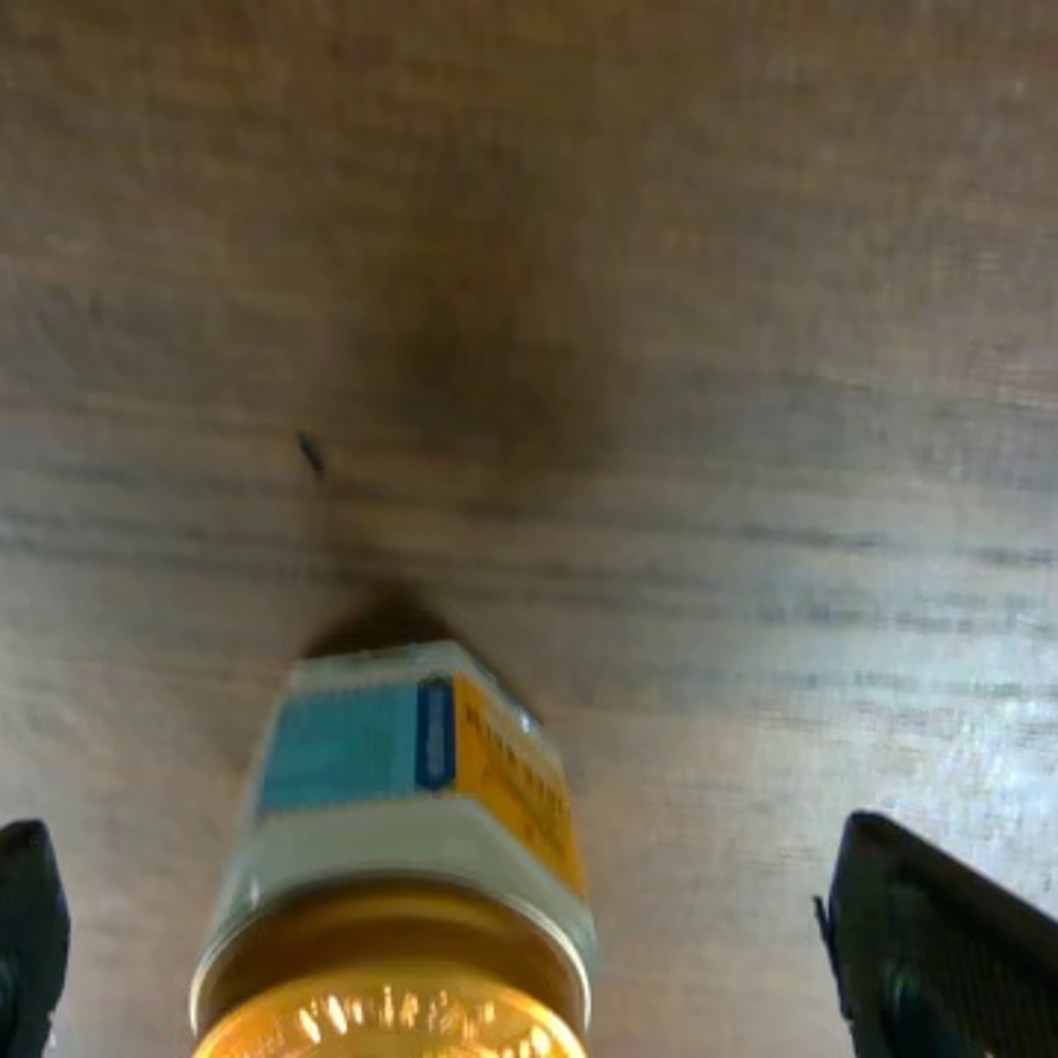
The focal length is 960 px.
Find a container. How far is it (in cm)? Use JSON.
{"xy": [404, 930], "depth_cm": 8.5}
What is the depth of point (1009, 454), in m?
0.117
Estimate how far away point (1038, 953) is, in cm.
6.6
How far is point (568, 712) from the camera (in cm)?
13.3
